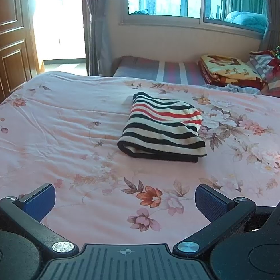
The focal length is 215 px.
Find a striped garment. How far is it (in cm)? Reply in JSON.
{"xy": [163, 129], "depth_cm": 55.1}
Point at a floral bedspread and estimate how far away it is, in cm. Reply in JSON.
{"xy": [45, 142], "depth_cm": 57.3}
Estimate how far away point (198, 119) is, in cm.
60.2
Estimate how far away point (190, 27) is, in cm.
193.1
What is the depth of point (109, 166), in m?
0.506
